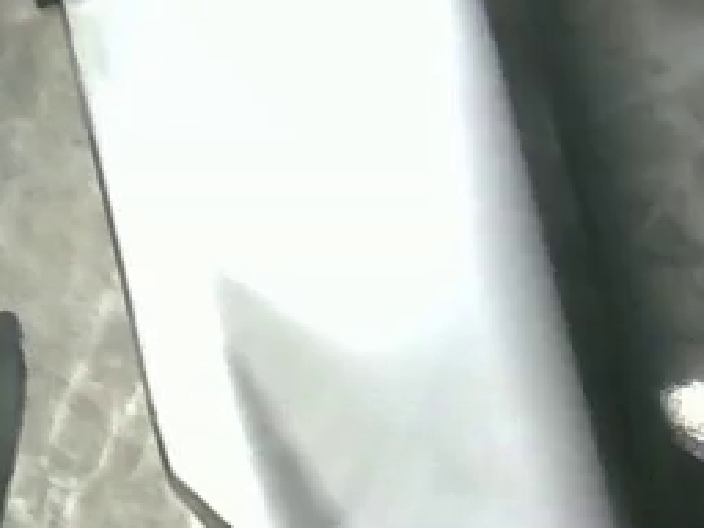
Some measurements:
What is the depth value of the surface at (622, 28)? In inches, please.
9.9 inches
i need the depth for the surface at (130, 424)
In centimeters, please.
37.5 centimeters
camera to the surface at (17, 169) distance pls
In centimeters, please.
40.9 centimeters
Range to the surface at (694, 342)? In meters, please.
0.247 meters
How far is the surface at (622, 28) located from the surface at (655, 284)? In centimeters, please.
5.9 centimeters
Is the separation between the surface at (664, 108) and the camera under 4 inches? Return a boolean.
false
